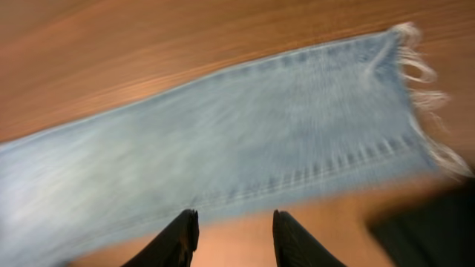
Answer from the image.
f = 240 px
With respect to the gripper, is the frayed hem at (423, 74) located on the left or on the right? Tell me briefly.
To line up with the frayed hem at (423, 74), the gripper must shift right.
what depth is the frayed hem at (423, 74) at
(in inches) Tell me briefly.
The distance between the lens and the frayed hem at (423, 74) is 8.2 inches.
